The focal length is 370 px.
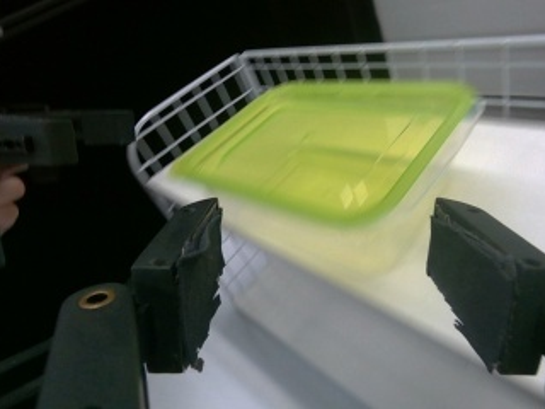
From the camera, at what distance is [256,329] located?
0.432m

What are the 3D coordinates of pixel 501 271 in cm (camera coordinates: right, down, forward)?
(4.2, 1.2, 6.5)

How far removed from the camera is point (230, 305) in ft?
1.556

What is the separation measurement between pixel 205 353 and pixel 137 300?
1.294 feet

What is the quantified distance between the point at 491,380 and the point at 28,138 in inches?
14.16

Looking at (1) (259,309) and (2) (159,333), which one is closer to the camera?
(2) (159,333)

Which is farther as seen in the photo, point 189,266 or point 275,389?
point 275,389

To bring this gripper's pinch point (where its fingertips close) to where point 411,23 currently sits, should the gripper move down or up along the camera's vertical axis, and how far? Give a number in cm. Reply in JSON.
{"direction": "up", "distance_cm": 63.1}

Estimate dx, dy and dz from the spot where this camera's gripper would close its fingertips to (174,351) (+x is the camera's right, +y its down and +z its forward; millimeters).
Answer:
(-36, 25, -32)

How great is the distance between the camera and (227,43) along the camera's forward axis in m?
1.124

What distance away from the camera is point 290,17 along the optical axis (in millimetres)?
1181

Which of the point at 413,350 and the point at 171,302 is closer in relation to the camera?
the point at 171,302

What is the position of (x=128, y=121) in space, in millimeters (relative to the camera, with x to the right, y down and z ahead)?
(-105, -61, 278)

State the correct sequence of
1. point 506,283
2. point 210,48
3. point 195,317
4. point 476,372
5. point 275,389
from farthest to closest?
point 210,48, point 275,389, point 476,372, point 195,317, point 506,283

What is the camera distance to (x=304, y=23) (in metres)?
1.206

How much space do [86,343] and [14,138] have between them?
179mm

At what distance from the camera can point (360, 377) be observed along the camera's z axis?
32.9 cm

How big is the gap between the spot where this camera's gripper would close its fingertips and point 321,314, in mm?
306

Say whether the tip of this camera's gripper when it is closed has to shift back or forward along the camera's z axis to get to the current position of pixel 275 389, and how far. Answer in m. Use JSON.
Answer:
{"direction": "forward", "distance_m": 0.259}

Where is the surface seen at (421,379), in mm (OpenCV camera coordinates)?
(127, 149, 308)

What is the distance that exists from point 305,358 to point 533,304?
33.4 centimetres

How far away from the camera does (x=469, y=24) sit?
3.685 feet

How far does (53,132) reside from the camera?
197 millimetres

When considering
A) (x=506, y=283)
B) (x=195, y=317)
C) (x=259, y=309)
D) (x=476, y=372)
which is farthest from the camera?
(x=259, y=309)

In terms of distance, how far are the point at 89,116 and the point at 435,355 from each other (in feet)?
1.119

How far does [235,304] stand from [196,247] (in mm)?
386

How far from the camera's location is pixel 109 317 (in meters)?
0.069
